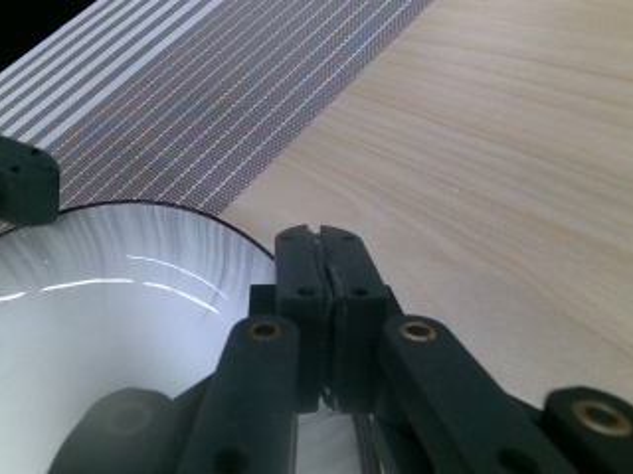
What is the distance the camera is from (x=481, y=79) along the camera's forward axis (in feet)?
0.685

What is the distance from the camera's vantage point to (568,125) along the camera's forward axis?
183 millimetres

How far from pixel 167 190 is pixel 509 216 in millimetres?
156

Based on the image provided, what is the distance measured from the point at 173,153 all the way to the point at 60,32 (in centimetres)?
24.1

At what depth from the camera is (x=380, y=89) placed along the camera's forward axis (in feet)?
0.725

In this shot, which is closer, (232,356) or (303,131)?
(232,356)

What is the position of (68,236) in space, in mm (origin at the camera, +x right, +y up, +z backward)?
(-97, 0, -159)

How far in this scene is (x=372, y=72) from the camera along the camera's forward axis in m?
0.230

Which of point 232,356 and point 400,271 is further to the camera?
point 400,271

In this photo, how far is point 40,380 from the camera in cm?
16.1

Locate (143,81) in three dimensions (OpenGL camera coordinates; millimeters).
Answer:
(-117, 105, -279)

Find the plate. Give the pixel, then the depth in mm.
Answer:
[56, 334], 165 mm

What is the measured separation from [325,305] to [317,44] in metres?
0.217

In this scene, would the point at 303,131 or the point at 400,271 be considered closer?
the point at 400,271

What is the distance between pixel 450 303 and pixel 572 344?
3.7 centimetres

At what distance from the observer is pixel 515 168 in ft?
0.581

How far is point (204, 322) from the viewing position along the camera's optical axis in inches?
6.23

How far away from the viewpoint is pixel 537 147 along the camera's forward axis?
18.1 centimetres
